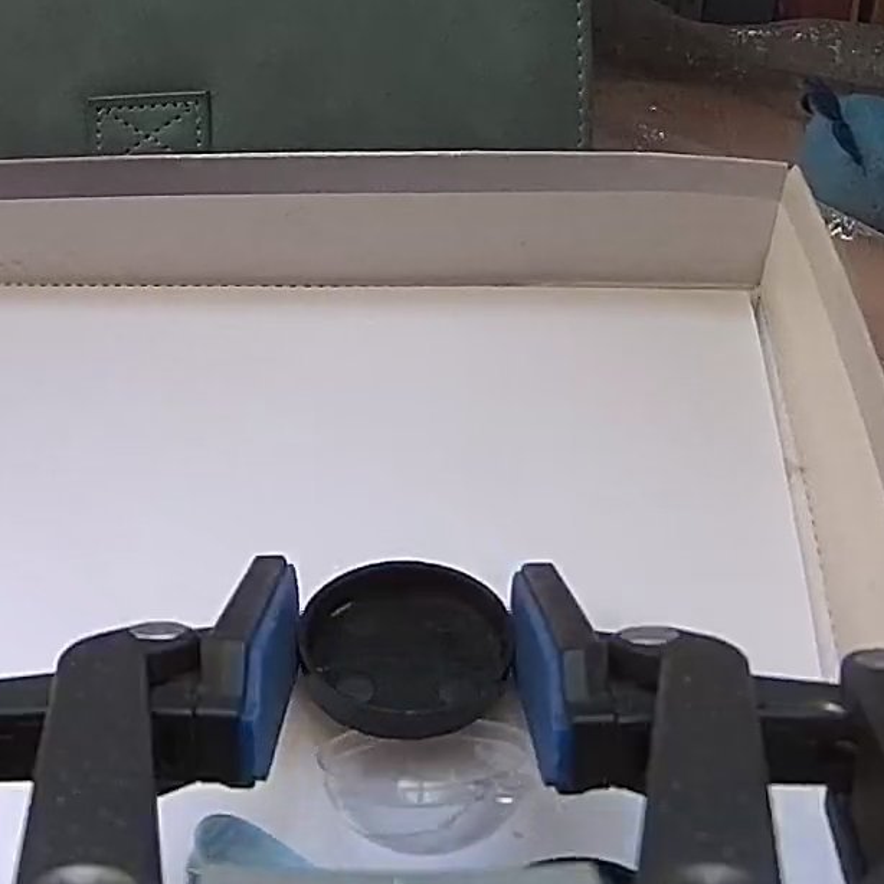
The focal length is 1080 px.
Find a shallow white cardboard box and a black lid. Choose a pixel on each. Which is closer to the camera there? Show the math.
Shallow white cardboard box: pixel (2, 413), depth ≈ 21.4 cm
Black lid: pixel (402, 641), depth ≈ 14.7 cm
Comparison: 14.7 < 21.4
Closer to the camera: black lid
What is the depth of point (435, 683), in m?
0.14
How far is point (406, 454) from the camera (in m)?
0.20
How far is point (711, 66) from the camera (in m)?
0.28
